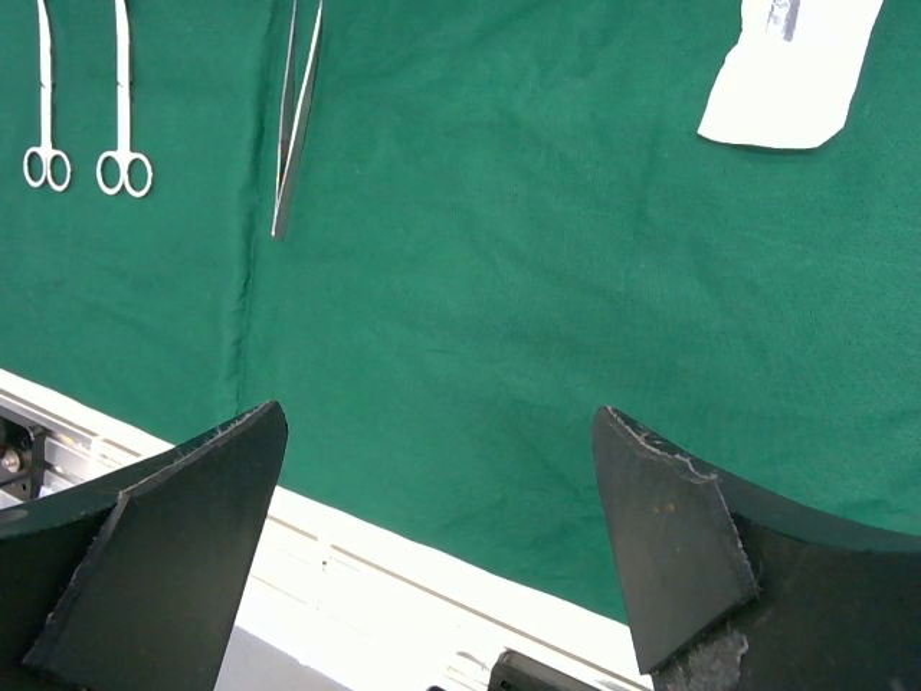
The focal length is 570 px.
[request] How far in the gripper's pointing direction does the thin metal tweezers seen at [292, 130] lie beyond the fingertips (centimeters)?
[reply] 22.4
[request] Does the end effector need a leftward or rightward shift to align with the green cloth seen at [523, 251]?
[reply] right
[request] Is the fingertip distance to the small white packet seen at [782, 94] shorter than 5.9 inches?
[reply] No
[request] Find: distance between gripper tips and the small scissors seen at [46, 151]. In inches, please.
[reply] 17.0
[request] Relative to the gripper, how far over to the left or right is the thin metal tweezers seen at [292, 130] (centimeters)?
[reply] left: 9.3
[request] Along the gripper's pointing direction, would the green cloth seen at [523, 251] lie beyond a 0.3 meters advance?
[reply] No
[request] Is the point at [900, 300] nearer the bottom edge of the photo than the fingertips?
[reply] No
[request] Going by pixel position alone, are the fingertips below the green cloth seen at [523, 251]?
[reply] Yes
